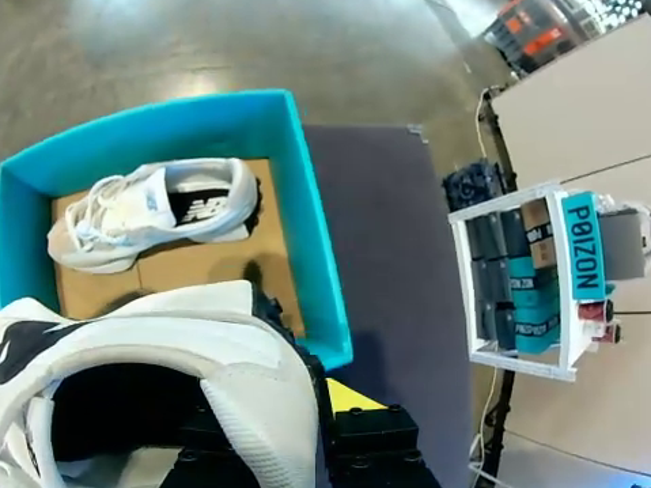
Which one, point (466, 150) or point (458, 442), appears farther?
point (466, 150)

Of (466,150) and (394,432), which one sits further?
(466,150)

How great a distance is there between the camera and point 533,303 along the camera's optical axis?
3.356 ft

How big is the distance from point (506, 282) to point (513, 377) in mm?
851

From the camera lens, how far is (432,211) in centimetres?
50.7

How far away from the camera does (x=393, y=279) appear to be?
0.453 metres

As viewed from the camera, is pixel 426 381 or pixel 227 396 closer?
pixel 227 396

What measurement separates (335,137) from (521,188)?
1.921 meters

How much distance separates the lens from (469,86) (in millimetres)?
1963

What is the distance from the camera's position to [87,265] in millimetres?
259

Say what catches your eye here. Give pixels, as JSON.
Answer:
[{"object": "shoe", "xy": [147, 375]}]

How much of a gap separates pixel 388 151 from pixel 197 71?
1.243 meters

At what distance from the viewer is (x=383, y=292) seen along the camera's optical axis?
443mm

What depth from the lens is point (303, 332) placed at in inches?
15.09

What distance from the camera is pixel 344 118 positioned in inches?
56.07

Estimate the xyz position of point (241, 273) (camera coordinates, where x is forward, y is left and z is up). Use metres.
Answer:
(0.369, 0.112, -0.039)

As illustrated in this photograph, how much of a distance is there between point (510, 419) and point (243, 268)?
2041mm

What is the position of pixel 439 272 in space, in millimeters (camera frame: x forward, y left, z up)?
(490, -208, -48)
